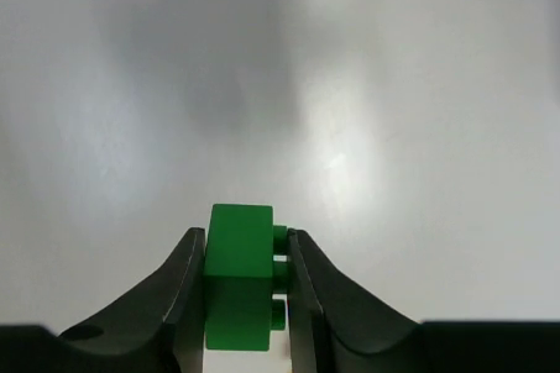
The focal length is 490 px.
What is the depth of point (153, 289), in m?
0.094
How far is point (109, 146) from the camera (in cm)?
24.0
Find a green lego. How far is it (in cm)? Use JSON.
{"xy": [242, 276], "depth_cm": 12.4}
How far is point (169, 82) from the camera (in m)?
0.229
